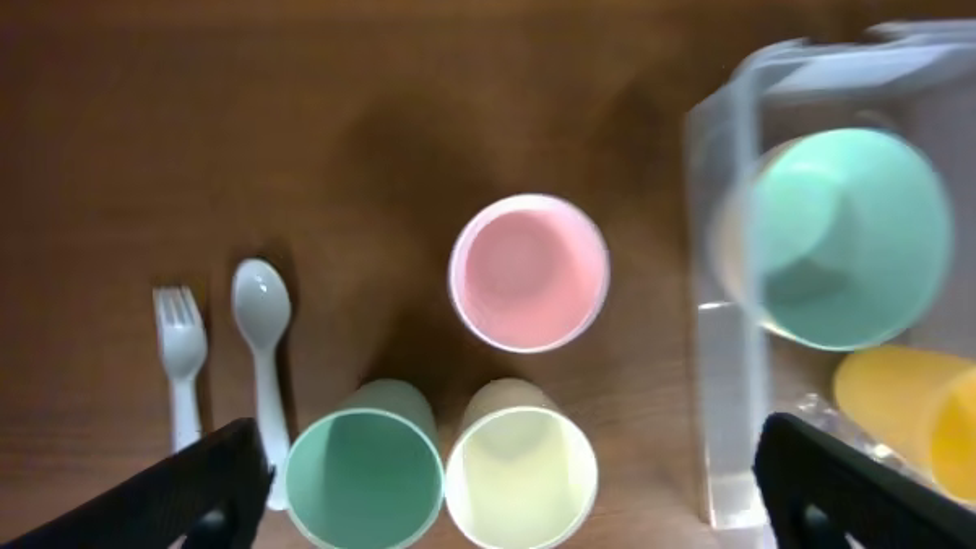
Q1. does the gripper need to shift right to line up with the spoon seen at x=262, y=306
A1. No

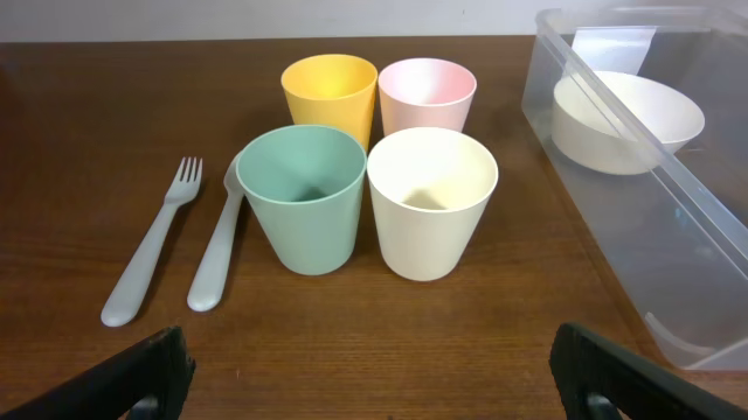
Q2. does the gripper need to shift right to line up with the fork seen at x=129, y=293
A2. No

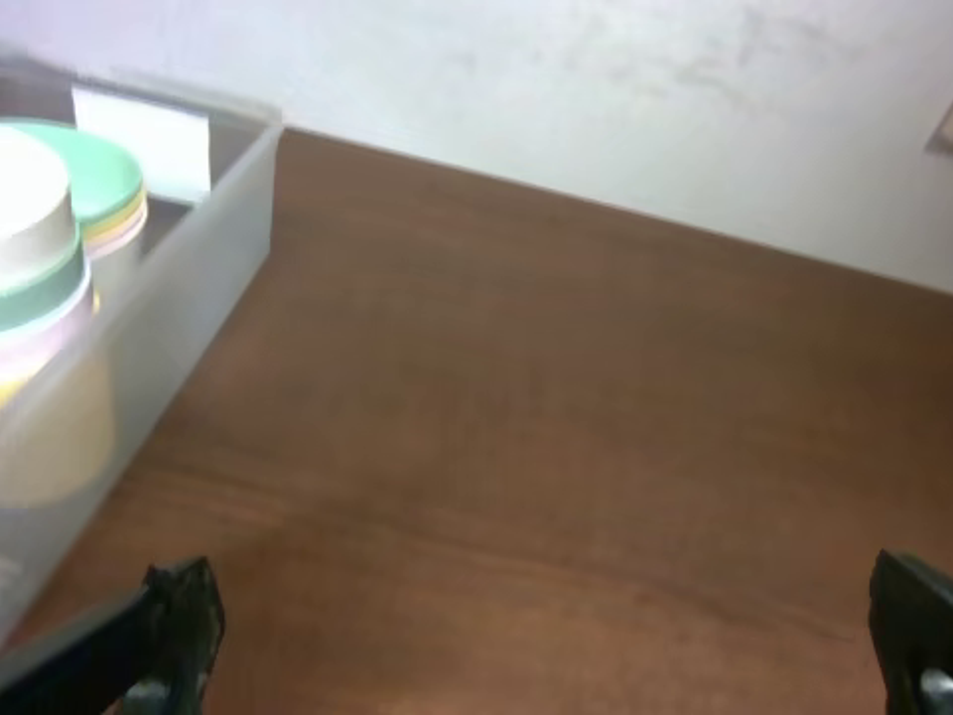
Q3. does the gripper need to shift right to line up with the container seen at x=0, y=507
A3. No

